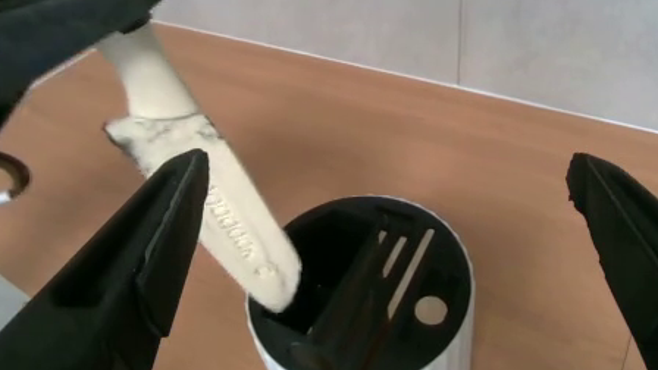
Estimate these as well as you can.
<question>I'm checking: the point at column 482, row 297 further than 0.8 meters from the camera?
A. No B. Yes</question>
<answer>A</answer>
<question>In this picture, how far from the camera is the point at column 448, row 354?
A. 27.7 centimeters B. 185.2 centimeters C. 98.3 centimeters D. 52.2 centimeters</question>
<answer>A</answer>
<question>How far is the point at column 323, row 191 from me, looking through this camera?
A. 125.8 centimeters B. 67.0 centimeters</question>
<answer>B</answer>
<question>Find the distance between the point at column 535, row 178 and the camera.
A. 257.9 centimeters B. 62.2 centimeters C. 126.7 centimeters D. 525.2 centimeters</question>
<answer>B</answer>
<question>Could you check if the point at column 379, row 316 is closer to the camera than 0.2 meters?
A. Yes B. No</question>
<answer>B</answer>
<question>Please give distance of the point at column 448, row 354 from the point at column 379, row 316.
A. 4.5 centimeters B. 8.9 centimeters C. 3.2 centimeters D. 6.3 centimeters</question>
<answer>A</answer>
